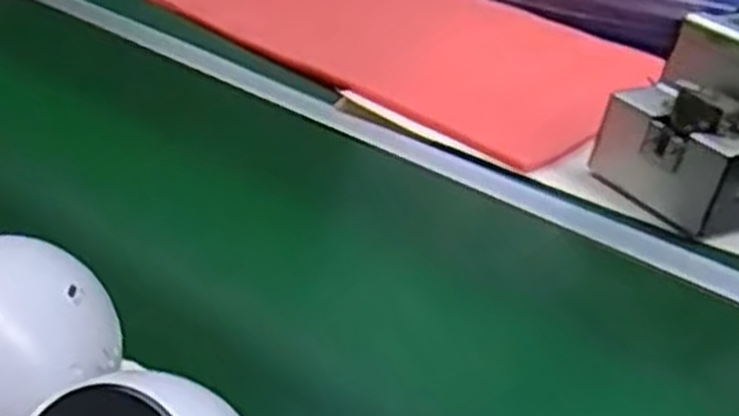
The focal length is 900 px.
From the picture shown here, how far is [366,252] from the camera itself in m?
1.279

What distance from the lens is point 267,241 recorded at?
127.3cm

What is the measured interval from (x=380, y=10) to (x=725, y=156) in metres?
0.473

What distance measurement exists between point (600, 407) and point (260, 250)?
0.498 m

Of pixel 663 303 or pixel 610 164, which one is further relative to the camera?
pixel 663 303

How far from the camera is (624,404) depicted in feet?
4.060

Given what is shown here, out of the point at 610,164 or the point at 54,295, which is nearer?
the point at 54,295

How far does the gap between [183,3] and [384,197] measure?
379mm

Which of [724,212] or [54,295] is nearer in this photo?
[54,295]

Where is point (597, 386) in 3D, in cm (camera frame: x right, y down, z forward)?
(29.3, 23.5, 124.5)

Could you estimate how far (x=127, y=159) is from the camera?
0.975m

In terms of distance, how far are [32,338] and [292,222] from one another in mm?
887

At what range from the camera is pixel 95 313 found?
0.394 m

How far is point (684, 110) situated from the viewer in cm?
79.8

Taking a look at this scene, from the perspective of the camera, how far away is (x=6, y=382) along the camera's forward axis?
36.7 cm

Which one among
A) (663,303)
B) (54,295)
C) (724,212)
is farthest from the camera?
(663,303)

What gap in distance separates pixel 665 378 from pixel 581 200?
49.7 cm

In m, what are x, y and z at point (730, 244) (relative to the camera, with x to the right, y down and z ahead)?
(0.287, 0.031, 0.792)

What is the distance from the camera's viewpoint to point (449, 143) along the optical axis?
2.828ft

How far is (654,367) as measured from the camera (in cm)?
121.6

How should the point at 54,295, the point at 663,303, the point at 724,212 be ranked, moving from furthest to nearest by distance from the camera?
the point at 663,303 > the point at 724,212 > the point at 54,295

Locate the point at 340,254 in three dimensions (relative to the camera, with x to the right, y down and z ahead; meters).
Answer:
(-0.044, 0.065, 1.282)

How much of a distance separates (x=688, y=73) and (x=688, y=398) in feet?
1.785
